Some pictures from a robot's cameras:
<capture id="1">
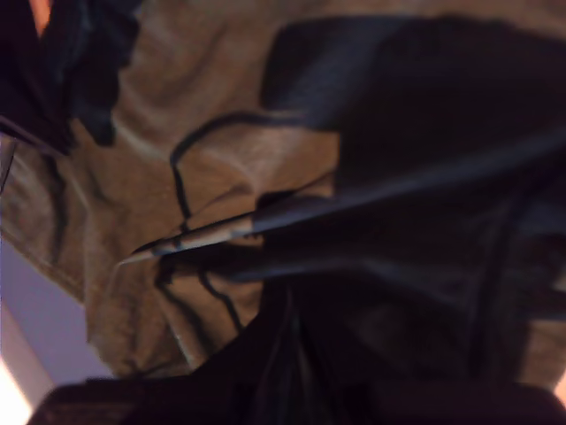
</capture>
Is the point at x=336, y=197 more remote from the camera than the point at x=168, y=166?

No

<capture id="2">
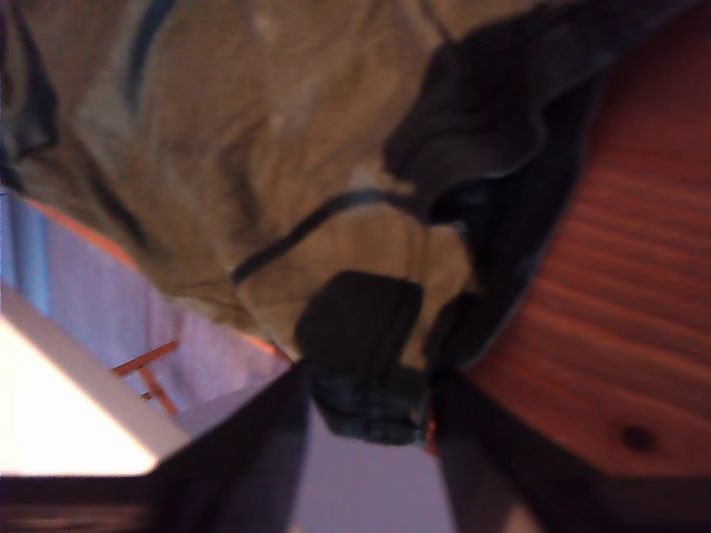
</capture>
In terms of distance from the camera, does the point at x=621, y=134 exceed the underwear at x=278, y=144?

No

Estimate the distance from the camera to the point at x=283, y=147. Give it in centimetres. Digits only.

14.9

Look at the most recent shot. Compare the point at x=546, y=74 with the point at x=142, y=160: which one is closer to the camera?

point at x=546, y=74

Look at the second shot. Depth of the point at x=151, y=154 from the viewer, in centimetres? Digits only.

19.5

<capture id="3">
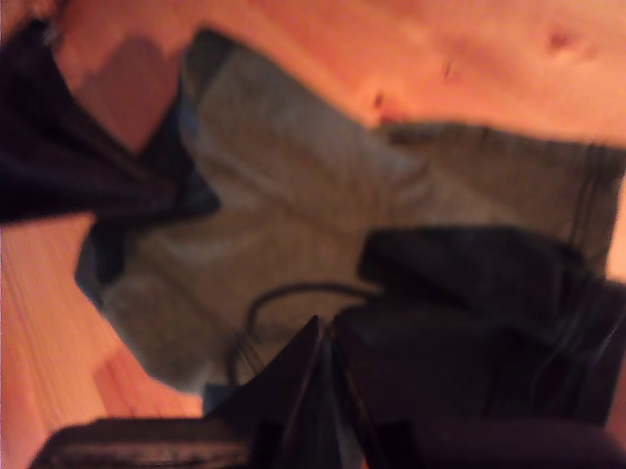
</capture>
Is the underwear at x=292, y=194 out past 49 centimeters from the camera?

No

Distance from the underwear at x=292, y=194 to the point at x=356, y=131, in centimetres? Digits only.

5.1

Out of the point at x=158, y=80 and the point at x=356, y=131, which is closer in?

point at x=356, y=131

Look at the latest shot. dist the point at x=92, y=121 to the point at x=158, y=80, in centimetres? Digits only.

14.7

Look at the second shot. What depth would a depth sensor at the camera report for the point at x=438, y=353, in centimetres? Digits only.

12.5

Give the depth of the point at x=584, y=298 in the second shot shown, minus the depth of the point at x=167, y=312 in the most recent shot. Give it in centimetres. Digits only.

-15.2

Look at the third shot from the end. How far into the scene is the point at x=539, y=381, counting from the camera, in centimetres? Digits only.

14.9

